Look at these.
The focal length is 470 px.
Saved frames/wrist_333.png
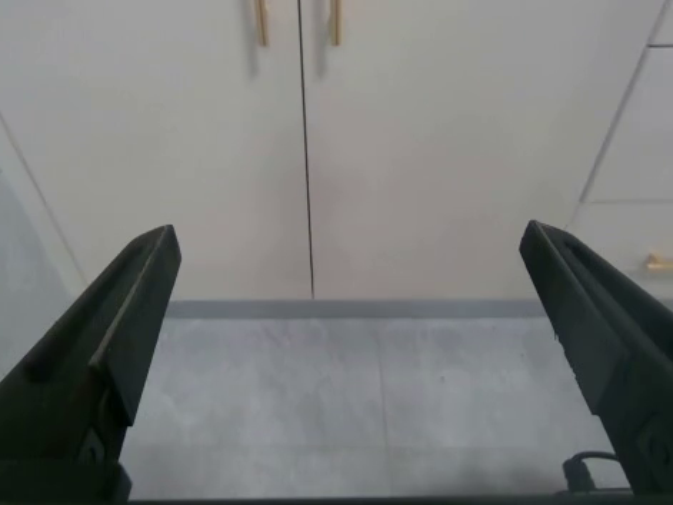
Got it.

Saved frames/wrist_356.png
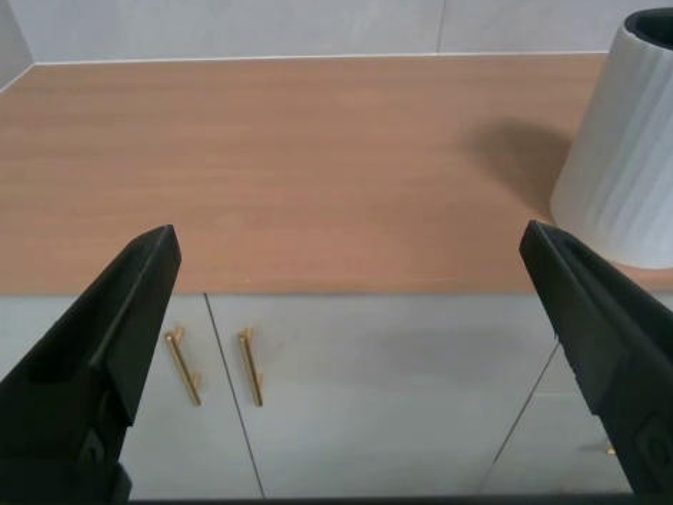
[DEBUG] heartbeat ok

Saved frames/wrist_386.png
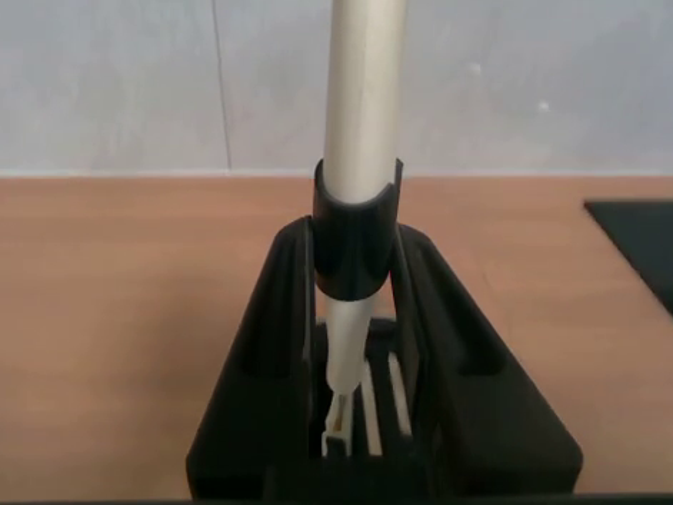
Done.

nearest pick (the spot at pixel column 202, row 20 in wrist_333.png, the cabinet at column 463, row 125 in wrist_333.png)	The spot at pixel column 202, row 20 in wrist_333.png.
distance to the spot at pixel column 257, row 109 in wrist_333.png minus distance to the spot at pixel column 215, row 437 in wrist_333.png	-0.180 meters.
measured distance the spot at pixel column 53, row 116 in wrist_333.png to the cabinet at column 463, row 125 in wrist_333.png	0.545 meters.
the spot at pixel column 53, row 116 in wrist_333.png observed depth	0.597 meters.
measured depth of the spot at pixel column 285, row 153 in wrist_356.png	0.634 meters.
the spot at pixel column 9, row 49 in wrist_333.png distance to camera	0.536 meters.
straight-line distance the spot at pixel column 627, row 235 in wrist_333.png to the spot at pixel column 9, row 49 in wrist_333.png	0.924 meters.
